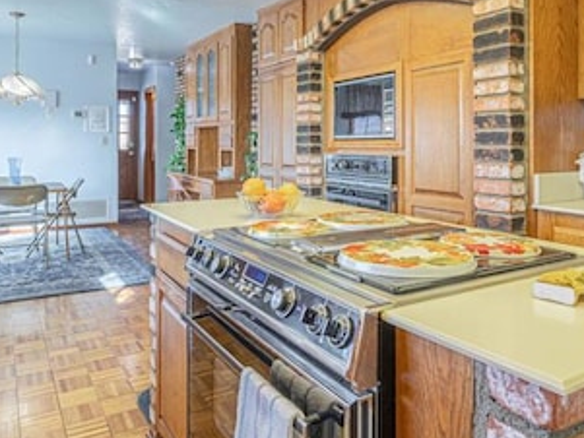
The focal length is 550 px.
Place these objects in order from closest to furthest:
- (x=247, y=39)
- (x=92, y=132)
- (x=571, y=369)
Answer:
(x=571, y=369), (x=247, y=39), (x=92, y=132)

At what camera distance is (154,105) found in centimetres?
854

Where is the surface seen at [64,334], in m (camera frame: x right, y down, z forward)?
(-1.34, 0.66, 3.48)

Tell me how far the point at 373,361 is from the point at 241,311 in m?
0.49

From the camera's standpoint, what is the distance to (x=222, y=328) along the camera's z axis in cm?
149

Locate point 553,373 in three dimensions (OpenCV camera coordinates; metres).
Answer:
(0.32, 0.18, 0.68)

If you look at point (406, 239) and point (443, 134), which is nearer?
point (406, 239)

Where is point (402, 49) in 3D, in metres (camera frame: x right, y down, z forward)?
(0.64, -0.98, 3.01)

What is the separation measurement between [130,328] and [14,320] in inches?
32.2

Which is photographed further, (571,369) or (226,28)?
(226,28)

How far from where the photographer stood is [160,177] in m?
8.68

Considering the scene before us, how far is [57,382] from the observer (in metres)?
2.85

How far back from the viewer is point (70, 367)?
302cm

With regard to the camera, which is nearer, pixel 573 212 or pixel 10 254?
pixel 573 212

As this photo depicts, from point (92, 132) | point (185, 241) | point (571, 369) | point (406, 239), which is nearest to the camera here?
point (571, 369)

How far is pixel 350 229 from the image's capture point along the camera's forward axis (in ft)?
5.51

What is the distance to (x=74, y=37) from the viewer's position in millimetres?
6407

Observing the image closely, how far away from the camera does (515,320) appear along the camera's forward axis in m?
0.88

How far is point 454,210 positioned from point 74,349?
222cm

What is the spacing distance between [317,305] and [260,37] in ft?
12.6

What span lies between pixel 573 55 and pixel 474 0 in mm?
516

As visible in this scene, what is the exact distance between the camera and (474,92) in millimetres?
2494

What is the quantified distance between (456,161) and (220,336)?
5.44 ft
